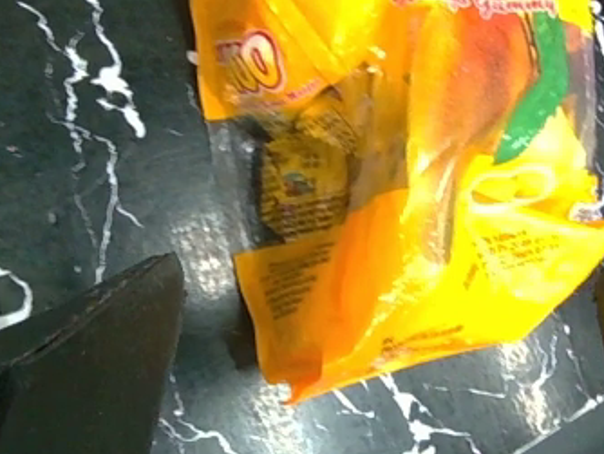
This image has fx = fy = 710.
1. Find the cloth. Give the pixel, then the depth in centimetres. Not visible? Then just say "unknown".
unknown
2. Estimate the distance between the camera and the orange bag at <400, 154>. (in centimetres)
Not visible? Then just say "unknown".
19.4 cm
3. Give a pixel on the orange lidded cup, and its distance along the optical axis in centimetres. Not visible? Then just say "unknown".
unknown
